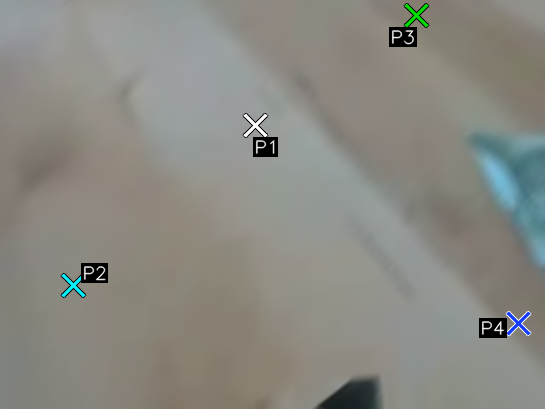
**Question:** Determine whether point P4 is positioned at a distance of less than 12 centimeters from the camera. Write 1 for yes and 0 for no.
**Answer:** 0

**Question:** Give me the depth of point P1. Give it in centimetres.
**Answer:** 25.0 centimeters.

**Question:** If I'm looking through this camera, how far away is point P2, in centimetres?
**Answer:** 23.9 centimeters.

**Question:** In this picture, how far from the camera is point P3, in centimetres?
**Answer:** 25.0 centimeters.

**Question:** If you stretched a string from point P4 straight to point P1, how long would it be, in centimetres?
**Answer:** 11.8 centimeters.

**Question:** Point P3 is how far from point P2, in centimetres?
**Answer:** 13.9 centimeters.

